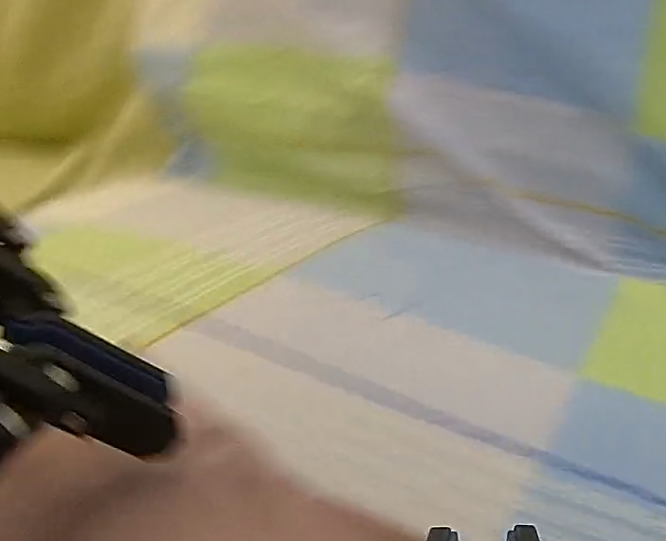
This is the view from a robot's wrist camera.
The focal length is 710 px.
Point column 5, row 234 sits 19 cm from the camera.
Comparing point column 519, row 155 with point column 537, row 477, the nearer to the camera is point column 537, row 477.
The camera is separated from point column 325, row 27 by 48 cm.
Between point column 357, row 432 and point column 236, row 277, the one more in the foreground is point column 357, row 432.
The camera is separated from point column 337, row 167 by 51 cm.
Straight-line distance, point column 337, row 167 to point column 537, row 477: 32 cm.
